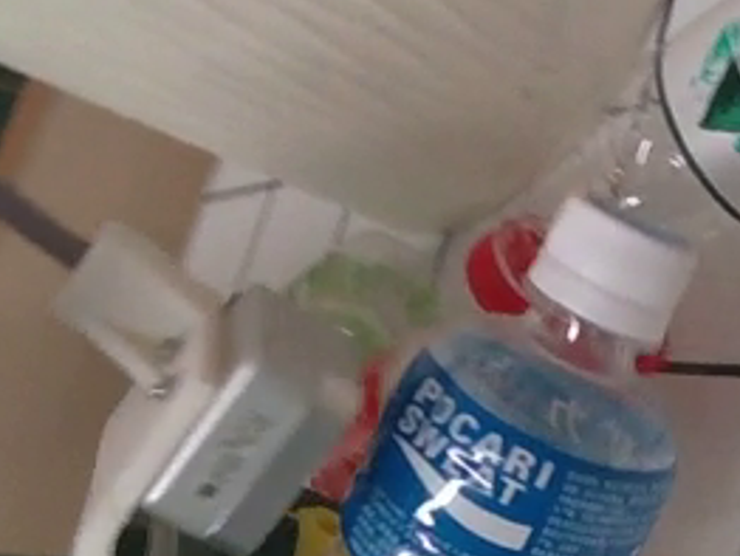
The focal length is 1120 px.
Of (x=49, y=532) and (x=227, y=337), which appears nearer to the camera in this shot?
(x=227, y=337)

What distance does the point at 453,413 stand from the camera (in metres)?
0.217

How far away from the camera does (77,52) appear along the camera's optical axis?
0.390 metres

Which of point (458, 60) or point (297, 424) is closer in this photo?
point (297, 424)

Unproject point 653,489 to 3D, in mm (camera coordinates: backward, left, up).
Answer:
(-223, -58, -44)

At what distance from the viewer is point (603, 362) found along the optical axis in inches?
8.83

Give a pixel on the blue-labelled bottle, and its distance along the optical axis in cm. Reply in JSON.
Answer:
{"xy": [495, 506], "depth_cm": 21.3}

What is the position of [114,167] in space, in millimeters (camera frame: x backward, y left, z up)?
(-804, 171, 73)

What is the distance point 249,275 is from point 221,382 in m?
0.439

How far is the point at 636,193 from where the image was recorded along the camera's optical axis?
304 millimetres

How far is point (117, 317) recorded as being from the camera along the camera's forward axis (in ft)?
0.747

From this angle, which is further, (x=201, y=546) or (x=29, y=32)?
(x=29, y=32)

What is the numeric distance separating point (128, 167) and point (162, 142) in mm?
30

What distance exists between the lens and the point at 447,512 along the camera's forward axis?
0.216 m

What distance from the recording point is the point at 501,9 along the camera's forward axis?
39.0cm

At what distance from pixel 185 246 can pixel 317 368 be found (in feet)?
1.789

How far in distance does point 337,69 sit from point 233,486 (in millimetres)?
210

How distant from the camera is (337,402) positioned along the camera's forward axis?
0.213 m
